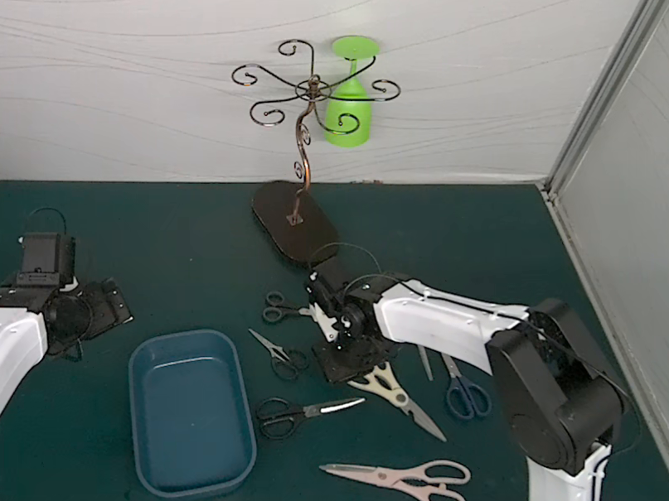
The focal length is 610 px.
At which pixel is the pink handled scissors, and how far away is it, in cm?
(443, 495), 84.6 cm
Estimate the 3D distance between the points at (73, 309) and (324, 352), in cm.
36.3
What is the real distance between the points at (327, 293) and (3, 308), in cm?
40.3
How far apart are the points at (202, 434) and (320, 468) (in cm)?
17.7
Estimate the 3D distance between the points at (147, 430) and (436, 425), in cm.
43.3
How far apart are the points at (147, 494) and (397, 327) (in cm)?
39.4
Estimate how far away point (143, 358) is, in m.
0.921
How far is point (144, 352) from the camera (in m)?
0.915
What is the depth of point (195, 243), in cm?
114.9
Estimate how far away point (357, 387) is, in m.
0.952
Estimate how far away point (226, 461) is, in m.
0.871
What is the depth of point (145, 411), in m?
0.919
